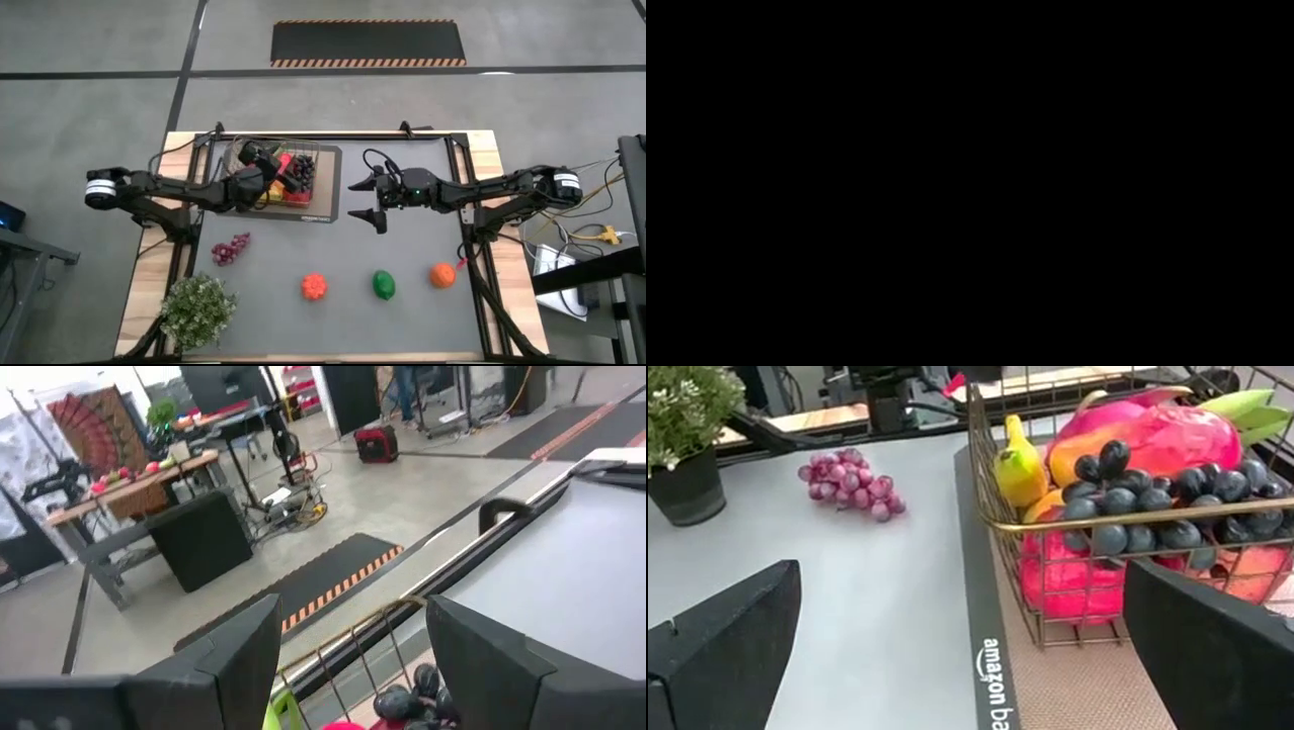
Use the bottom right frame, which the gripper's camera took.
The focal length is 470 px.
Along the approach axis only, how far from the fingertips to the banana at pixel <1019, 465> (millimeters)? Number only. 231
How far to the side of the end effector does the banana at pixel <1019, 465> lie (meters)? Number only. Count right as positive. 0.056
